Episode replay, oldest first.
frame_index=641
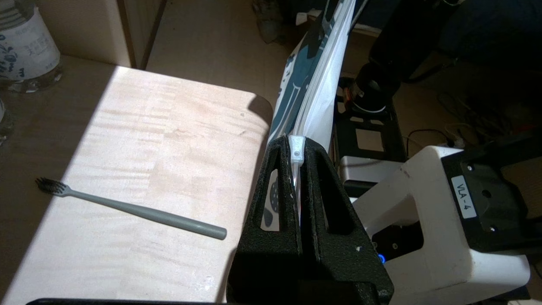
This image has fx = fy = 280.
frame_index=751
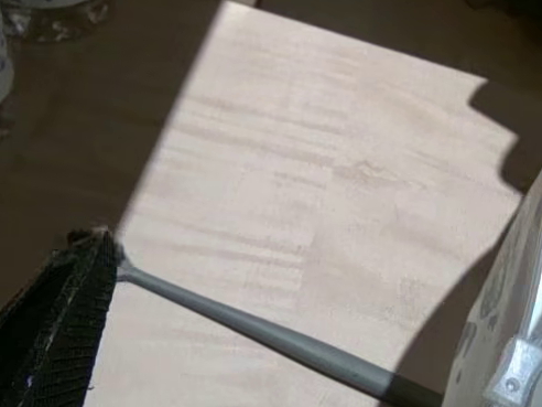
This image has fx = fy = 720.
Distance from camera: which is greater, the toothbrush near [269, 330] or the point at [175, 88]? The point at [175, 88]
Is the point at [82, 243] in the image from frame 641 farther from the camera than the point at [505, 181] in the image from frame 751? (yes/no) No
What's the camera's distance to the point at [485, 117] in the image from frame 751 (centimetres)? ~37.2 cm
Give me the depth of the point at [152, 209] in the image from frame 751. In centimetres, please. ~31.1 cm
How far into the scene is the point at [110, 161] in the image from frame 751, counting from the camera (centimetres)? ~32.3 cm
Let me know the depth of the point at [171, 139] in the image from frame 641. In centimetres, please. ~32.1 cm
